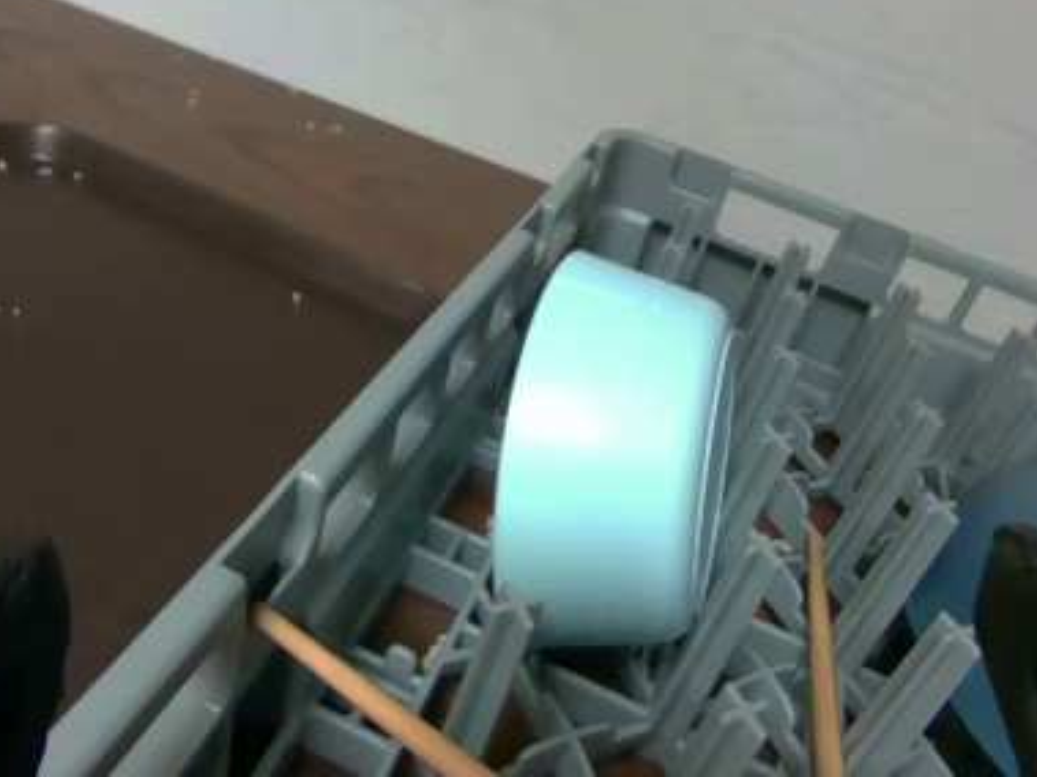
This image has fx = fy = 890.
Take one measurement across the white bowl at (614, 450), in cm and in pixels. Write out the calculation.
Actual span ≈ 10.2 cm
Edges: (592, 644), (633, 268)
Span in the image = √((633 - 592)² + (644 - 268)²) = 378 px
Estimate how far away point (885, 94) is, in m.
0.555
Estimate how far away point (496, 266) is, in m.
0.310
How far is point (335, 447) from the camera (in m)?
0.211
